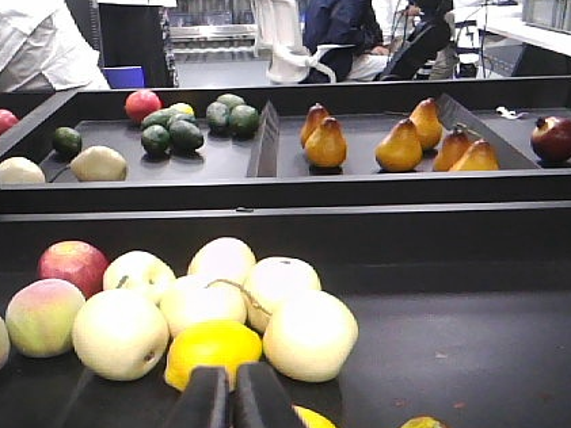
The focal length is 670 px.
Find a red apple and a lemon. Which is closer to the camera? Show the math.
Red apple: pixel (76, 262), depth ≈ 72.6 cm
Lemon: pixel (224, 343), depth ≈ 57.6 cm
Depths: 57.6 < 72.6
Closer to the camera: lemon
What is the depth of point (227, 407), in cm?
10.1
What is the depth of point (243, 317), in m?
0.65
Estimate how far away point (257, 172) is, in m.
1.05
